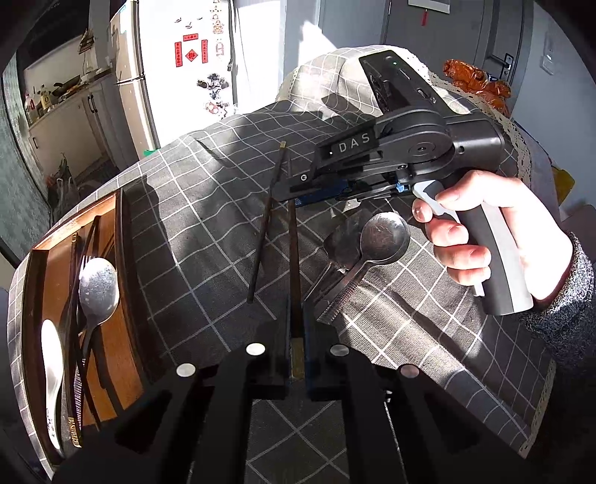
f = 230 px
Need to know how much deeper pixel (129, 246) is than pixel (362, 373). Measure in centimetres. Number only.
11.2
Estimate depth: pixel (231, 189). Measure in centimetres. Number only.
23.9
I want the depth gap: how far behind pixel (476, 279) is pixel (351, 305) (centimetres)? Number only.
5.9
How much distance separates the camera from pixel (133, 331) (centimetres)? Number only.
11.7
